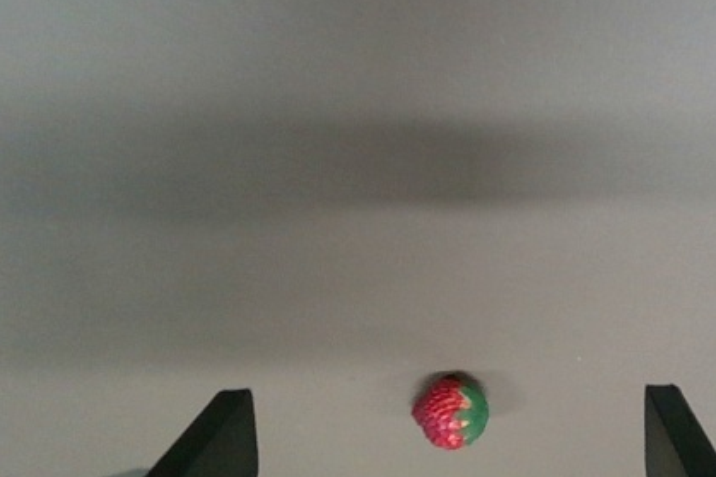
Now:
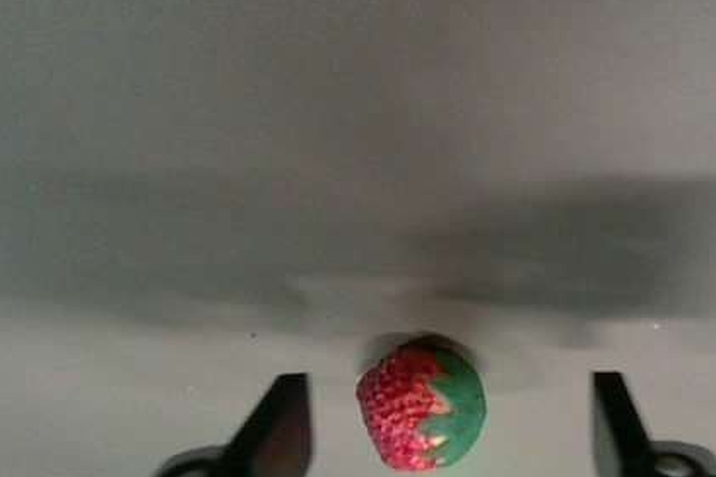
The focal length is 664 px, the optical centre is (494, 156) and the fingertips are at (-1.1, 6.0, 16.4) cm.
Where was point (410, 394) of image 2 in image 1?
[449, 398]
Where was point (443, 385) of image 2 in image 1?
[467, 392]
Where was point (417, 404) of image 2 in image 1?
[453, 403]
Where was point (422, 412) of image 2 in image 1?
[456, 408]
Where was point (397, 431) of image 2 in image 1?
[442, 419]
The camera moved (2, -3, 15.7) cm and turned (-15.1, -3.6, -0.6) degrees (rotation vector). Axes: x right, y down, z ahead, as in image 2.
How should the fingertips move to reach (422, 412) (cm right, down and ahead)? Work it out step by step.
In image 1: (456, 408)
Lens distortion: small
Corrected for the turn = (456, 408) rotated by (15.1, 3.6, 0.6) degrees = (497, 222)
Disparity in y = 222 − 412 = -190 px
Pixels from centre = 222 − 156 = 66 px
Depth = (focal length × move down − pixels from centre × move ahead) / disparity = (664 × (-3) − 66 × 15.7) / (-190) = (-1992 − 1036.2) / (-190) = -3028.2 / (-190) = 15.9 cm
Right of the camera = (x − centre x) × depth / focal length = (422 − 494) × 15.9 / 664 = -1.7 cm
Down from the camera = (y − centre y) × depth / focal length = (412 − 156) × 15.9 / 664 = 6.1 cm
From the fingertips = (right, down, depth) − fingertips = (-1.7, 6.1, 15.9) − (-1.1, 6.0, 16.4) = (-0.6, 0.1, -0.5) cm
Would the fingertips close on that exact spot? yes
